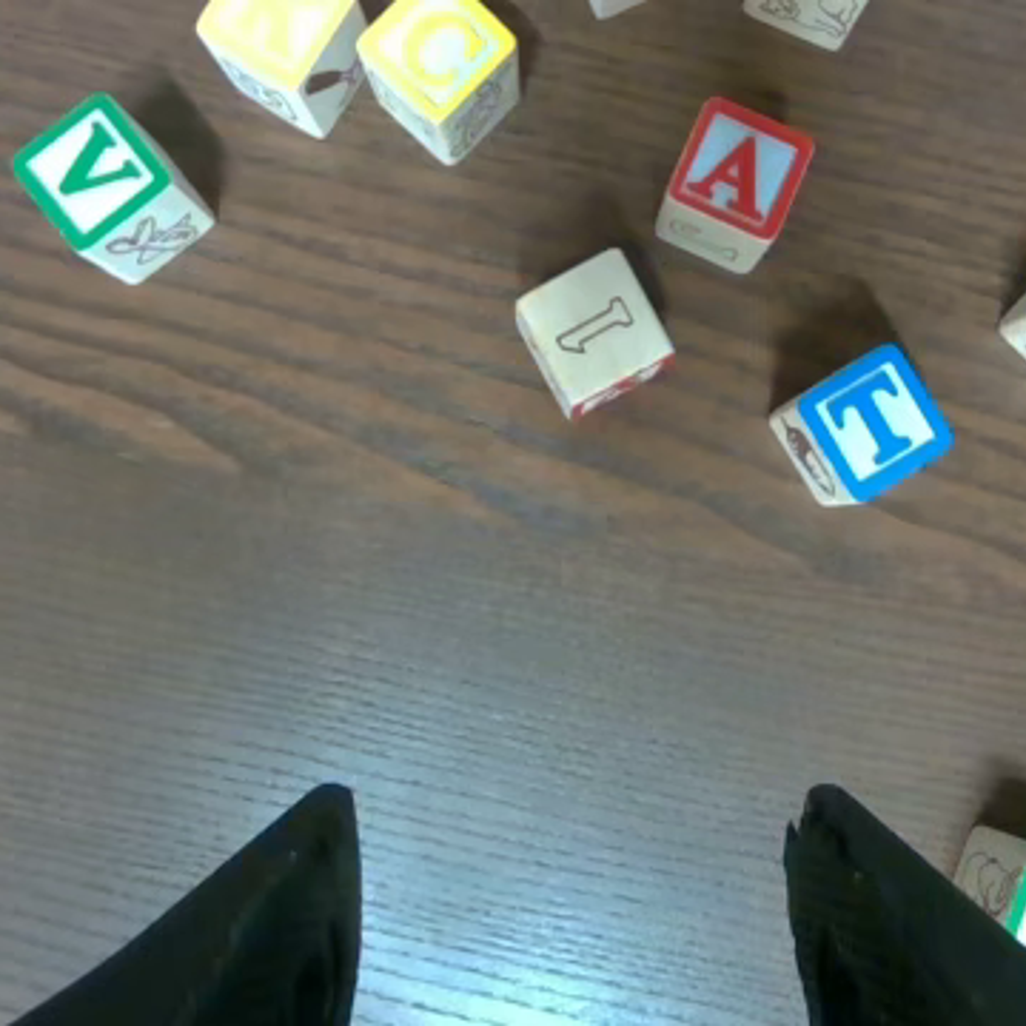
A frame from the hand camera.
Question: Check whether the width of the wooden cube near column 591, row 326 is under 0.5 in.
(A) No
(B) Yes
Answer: (A) No

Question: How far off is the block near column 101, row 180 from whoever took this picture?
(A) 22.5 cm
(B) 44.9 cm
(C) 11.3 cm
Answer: (A) 22.5 cm

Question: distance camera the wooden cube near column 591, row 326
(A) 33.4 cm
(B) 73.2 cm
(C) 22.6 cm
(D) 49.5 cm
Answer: (C) 22.6 cm

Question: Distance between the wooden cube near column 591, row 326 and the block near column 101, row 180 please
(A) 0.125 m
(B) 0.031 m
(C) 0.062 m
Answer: (A) 0.125 m

